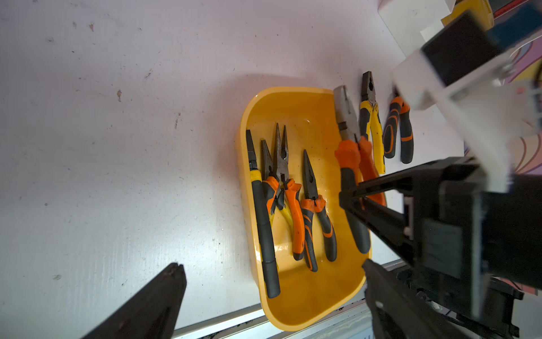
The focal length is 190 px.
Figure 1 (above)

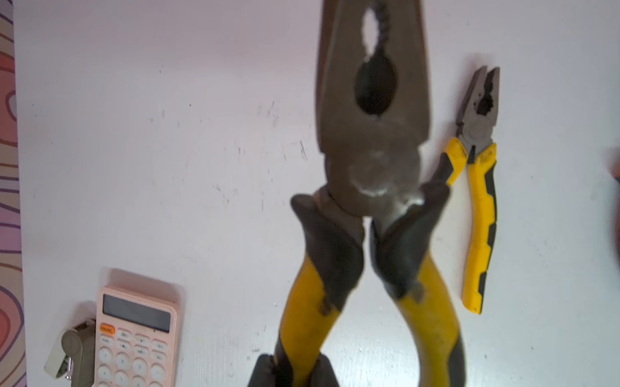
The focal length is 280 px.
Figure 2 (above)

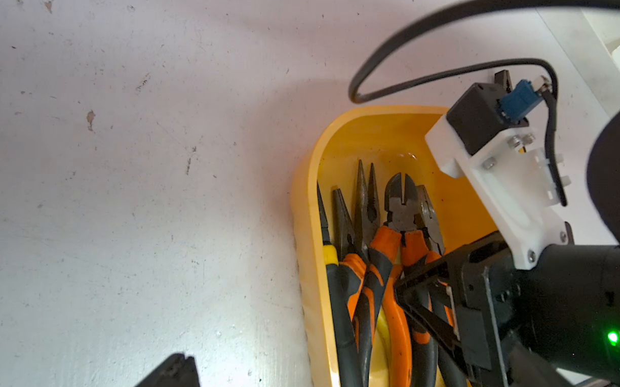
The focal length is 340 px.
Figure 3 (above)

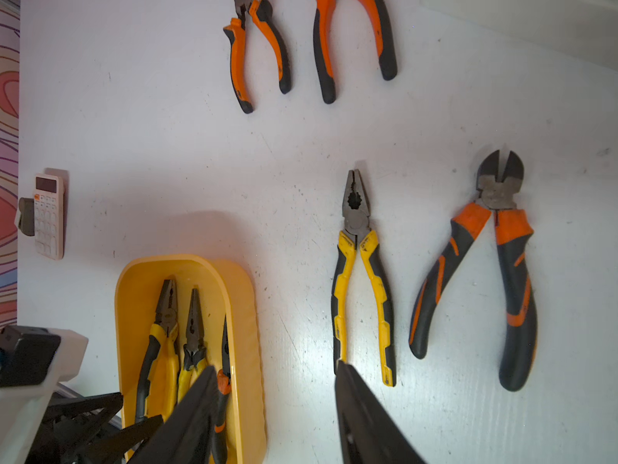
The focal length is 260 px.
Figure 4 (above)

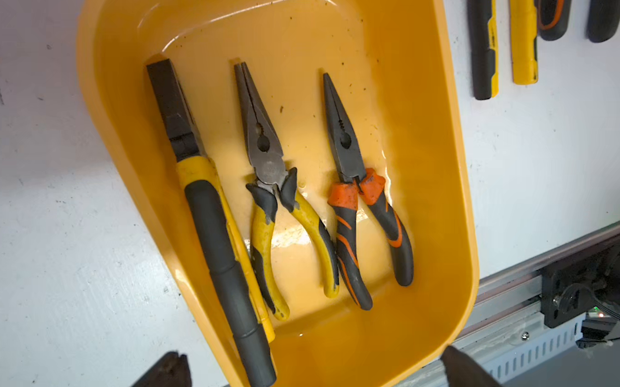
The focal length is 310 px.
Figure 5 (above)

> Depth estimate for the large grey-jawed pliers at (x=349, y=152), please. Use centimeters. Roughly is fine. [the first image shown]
~20 centimetres
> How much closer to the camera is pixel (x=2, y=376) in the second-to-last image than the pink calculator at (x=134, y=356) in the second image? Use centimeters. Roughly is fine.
11 centimetres
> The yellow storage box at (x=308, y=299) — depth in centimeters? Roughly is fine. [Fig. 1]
~23 centimetres
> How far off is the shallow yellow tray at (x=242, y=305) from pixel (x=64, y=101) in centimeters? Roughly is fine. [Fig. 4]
~49 centimetres
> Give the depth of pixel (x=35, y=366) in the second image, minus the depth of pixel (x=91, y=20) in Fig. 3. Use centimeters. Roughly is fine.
8 centimetres
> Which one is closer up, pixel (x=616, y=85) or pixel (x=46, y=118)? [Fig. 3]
pixel (x=46, y=118)
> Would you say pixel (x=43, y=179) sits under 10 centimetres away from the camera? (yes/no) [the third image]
no
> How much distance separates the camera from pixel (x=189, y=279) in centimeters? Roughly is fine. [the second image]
~27 centimetres
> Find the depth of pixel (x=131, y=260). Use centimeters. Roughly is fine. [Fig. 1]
~19 centimetres
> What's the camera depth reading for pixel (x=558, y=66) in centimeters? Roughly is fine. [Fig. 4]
~21 centimetres
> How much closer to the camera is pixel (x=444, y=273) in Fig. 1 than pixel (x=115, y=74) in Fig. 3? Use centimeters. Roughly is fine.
11 centimetres
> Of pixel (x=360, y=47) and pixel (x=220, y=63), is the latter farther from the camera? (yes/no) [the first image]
no
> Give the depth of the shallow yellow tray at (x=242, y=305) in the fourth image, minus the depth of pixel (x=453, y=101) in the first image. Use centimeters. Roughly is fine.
14 centimetres
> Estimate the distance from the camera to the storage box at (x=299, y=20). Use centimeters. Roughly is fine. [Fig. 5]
~19 centimetres
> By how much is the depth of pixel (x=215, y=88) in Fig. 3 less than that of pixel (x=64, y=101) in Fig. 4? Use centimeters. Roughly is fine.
18 centimetres
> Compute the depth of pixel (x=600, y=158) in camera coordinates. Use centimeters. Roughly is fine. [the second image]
~23 centimetres
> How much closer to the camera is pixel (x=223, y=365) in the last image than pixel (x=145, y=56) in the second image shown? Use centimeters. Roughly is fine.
11 centimetres
